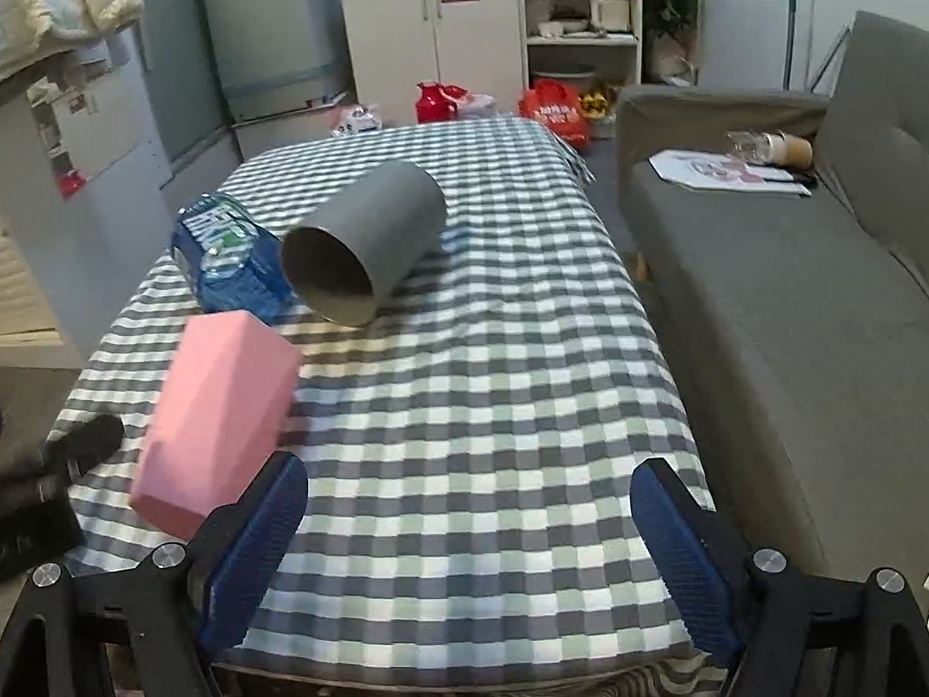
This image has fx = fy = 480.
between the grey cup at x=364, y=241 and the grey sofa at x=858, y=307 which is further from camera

grey sofa

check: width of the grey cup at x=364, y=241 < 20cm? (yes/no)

Yes.

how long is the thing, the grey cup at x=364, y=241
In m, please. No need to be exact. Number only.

0.11

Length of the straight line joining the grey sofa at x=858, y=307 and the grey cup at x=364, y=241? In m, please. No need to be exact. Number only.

0.71

